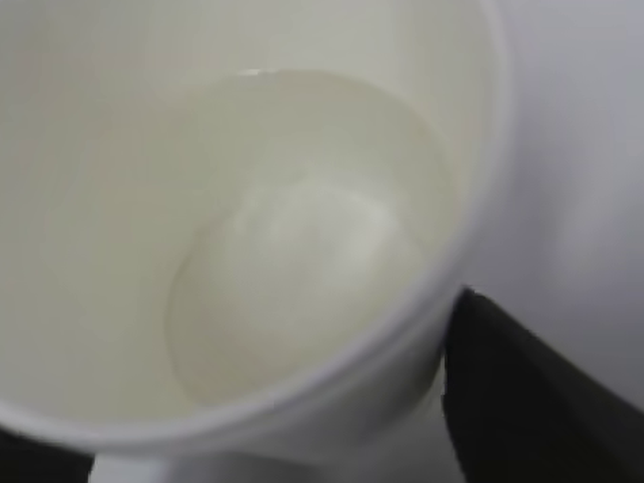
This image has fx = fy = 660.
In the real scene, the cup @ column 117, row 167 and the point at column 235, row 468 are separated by 6.8 centimetres, point to point.
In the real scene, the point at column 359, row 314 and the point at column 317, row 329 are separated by 1.0 centimetres, point to point.
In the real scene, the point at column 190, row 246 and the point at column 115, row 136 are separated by 3.6 centimetres, point to point.
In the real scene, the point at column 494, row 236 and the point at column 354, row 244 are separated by 3.5 centimetres, point to point.
